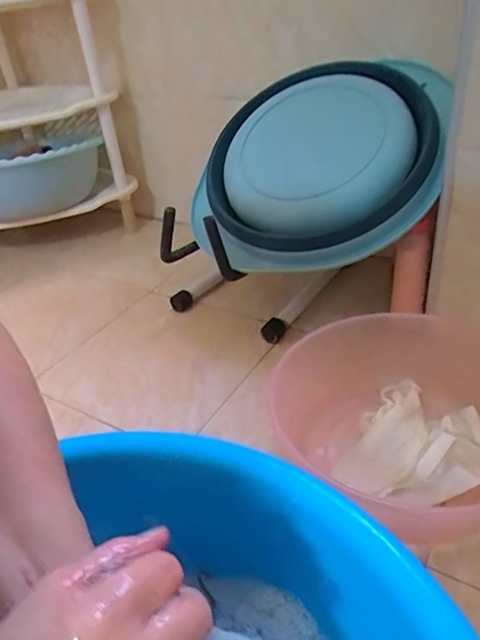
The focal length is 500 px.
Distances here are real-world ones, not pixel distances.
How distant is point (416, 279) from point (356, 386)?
211mm

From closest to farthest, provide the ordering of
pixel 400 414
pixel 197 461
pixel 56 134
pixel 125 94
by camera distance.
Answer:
pixel 197 461
pixel 400 414
pixel 125 94
pixel 56 134

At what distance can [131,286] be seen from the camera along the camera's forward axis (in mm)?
996

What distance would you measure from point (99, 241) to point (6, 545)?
2.986ft

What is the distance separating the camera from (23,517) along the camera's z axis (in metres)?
0.279

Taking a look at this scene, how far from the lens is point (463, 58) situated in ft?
1.758

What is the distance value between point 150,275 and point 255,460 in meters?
0.689

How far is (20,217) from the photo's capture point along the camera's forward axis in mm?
1096

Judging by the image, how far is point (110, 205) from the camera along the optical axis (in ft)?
4.310

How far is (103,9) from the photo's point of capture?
98.8cm

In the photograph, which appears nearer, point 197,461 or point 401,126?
point 197,461

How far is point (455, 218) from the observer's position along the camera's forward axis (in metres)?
0.660

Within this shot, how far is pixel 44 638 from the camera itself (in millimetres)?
205

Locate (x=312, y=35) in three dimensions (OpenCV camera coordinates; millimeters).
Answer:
(112, -440, 774)

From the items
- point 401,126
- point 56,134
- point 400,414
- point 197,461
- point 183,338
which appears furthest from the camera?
point 56,134

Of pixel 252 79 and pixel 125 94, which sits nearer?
pixel 252 79

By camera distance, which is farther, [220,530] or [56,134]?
[56,134]

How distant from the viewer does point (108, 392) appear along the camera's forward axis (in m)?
0.750

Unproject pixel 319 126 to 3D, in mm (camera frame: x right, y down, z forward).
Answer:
(112, -274, 709)

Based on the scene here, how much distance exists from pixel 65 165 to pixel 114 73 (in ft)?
0.724

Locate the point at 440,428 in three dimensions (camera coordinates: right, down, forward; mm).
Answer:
(227, 122, 565)

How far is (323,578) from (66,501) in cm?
18.8

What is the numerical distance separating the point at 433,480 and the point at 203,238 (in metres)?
0.441
